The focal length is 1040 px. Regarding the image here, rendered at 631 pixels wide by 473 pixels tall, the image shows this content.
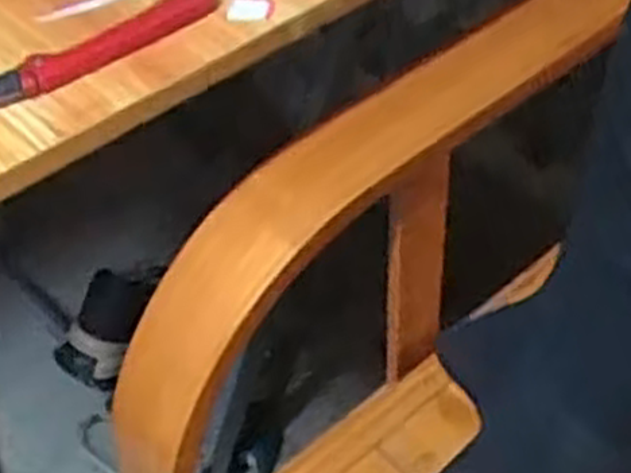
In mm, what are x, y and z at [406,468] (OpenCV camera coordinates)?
(60, 155, 704)

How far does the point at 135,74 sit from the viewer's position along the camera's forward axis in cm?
52.0

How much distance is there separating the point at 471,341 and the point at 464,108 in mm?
302

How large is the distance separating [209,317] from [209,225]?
2.33 inches

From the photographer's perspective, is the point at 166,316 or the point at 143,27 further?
the point at 166,316

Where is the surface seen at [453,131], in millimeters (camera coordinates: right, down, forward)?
(84, -65, 651)

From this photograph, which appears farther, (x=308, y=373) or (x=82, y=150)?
(x=308, y=373)

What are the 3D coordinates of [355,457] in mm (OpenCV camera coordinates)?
(27, 150, 714)

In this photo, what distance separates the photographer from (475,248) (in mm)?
1238

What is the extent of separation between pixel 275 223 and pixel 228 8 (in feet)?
0.414

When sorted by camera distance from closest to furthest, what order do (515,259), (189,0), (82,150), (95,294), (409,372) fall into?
(82,150) → (189,0) → (409,372) → (95,294) → (515,259)

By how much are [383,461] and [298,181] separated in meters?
0.211

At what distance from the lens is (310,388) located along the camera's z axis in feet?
3.782

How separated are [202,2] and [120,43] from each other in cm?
5.5

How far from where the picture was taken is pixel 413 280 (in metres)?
0.717

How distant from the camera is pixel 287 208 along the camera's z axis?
2.001 feet

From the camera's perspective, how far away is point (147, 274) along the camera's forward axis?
3.712 ft

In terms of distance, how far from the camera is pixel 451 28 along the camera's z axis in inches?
49.25

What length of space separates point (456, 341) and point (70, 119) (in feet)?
0.741

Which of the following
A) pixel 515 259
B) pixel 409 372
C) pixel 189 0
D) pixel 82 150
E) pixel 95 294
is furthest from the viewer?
pixel 515 259

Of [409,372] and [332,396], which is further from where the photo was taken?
[332,396]

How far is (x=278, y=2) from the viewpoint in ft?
1.830

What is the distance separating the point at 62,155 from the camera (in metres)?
0.489
